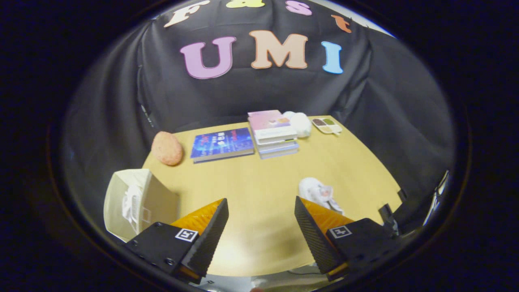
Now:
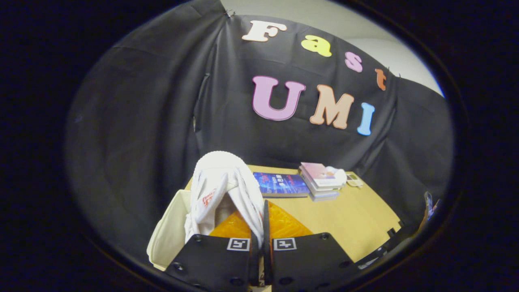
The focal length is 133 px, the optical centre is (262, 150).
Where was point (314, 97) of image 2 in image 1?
[251, 44]
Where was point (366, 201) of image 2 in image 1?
[344, 153]
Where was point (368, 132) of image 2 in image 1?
[339, 70]
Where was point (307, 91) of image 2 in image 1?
[239, 41]
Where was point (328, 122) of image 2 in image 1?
[278, 64]
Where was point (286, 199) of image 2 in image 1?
[225, 160]
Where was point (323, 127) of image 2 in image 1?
[275, 71]
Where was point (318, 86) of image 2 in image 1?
[251, 33]
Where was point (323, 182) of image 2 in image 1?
[268, 132]
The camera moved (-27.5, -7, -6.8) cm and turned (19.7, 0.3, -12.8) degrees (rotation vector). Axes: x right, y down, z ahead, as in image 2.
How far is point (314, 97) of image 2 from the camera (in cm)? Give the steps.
Match in image 1: (251, 44)
Lens distortion: too large to triangulate
Depth ≈ 75.7 cm
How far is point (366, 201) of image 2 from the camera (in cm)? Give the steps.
Match in image 1: (344, 153)
Lens distortion: too large to triangulate
Depth ≈ 56.0 cm
